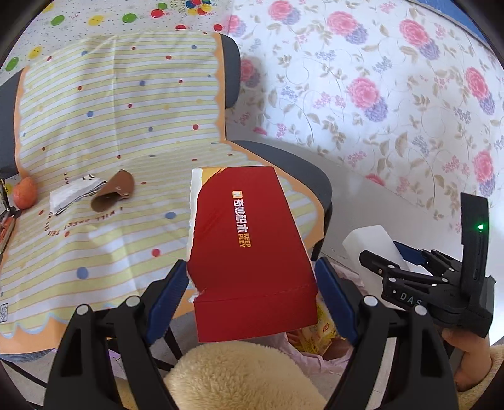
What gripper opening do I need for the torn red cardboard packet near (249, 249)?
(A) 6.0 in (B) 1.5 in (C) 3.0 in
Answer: (C) 3.0 in
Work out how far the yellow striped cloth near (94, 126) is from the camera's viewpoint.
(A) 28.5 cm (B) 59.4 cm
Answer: (A) 28.5 cm
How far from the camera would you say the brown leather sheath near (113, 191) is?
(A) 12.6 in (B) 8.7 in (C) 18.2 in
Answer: (B) 8.7 in
